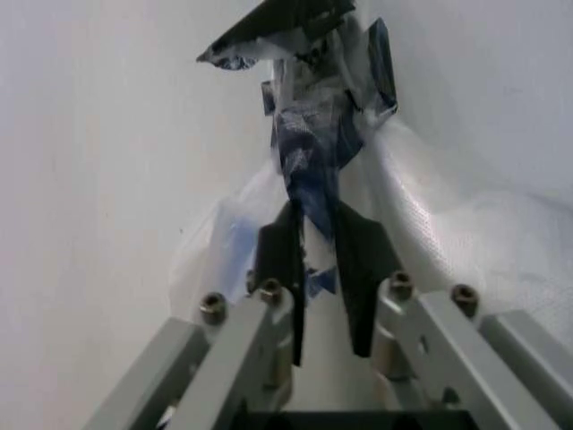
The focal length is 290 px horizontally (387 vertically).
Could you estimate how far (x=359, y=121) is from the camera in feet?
0.383

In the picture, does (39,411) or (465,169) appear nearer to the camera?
(465,169)

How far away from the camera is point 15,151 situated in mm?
330

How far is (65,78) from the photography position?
266mm

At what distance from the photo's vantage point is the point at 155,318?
0.240m

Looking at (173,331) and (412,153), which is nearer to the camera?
(173,331)

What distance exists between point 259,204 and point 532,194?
0.130 meters

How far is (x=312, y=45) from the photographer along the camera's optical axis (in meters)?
0.109

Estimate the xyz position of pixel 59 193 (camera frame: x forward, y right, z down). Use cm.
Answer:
(29.4, -22.7, -1.8)

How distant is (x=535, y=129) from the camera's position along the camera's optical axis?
112 millimetres

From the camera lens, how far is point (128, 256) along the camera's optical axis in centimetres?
24.9

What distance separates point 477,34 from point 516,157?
4.1cm

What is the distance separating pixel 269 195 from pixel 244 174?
0.022 m

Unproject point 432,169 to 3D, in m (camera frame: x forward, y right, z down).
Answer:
(0.110, 0.057, -0.013)

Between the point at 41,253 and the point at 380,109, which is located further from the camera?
the point at 41,253

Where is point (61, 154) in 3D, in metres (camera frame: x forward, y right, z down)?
(0.284, -0.217, -0.046)

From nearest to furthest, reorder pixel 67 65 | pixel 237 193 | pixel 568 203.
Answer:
pixel 568 203
pixel 237 193
pixel 67 65

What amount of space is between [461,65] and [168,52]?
0.583 feet

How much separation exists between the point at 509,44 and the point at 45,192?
395 millimetres

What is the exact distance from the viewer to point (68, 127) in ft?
0.894

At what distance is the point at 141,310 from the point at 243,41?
0.213 meters

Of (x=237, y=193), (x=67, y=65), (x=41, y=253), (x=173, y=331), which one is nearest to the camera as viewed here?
(x=173, y=331)

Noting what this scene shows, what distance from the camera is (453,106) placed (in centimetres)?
12.4
